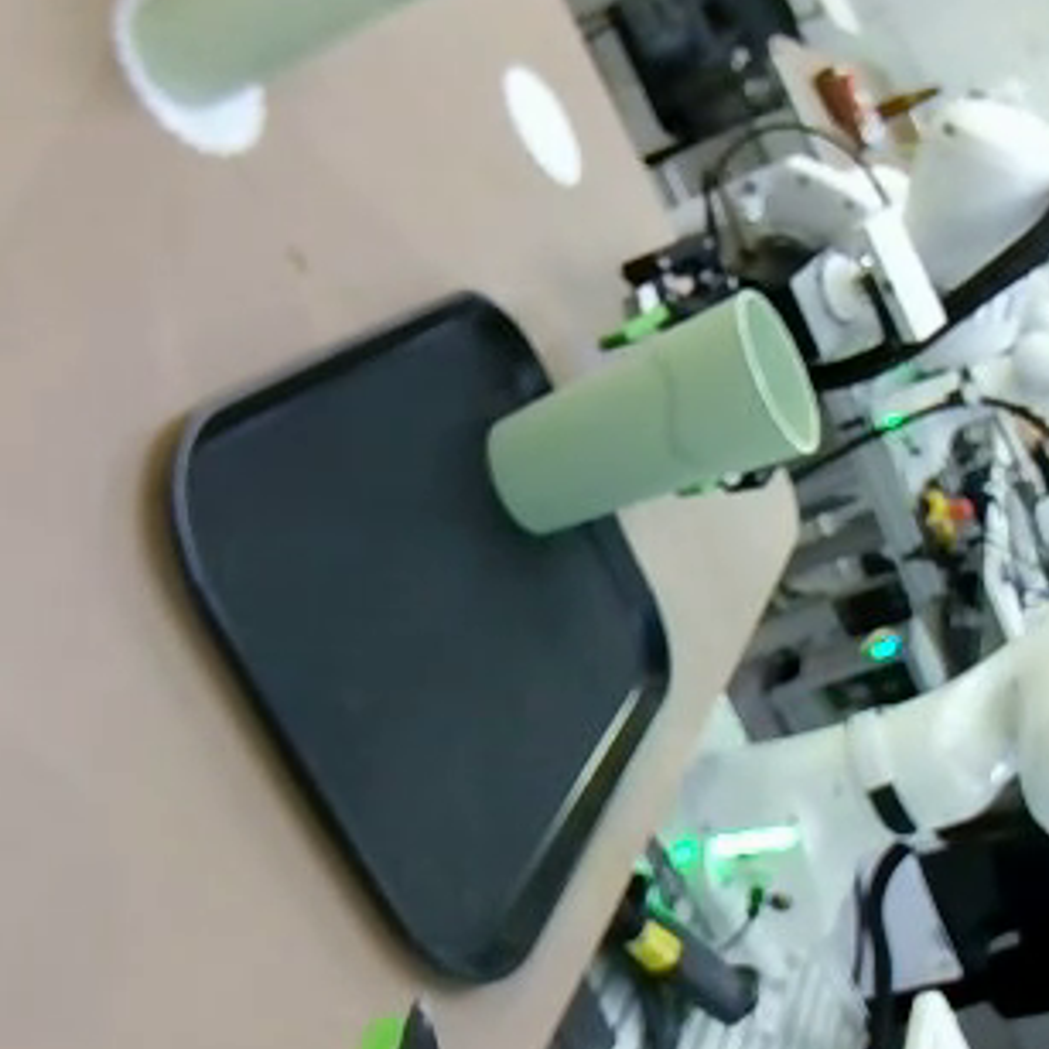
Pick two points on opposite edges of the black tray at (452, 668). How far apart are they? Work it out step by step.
True span ~ 26.4 cm
Edge pixels: (309, 362), (562, 885)
Span in pixels = sqrt((562 - 309)**2 + (885 - 362)**2) = 581 px
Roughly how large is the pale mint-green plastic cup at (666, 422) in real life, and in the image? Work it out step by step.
True span ~ 17.3 cm
Edge pixels: (504, 498), (802, 360)
Span in pixels = sqrt((802 - 504)**2 + (498 - 360)**2) = 328 px
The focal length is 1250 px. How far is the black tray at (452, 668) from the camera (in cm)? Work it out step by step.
Distance = focal length * true span / span in pixels = 1250 * 26.4 / 581 = 56.8 cm
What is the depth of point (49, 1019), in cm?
31.5
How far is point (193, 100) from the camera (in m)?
0.500
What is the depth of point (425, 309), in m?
0.618
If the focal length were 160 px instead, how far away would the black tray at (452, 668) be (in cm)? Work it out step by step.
Distance = focal length * true span / span in pixels = 160 * 26.4 / 581 = 7.3 cm
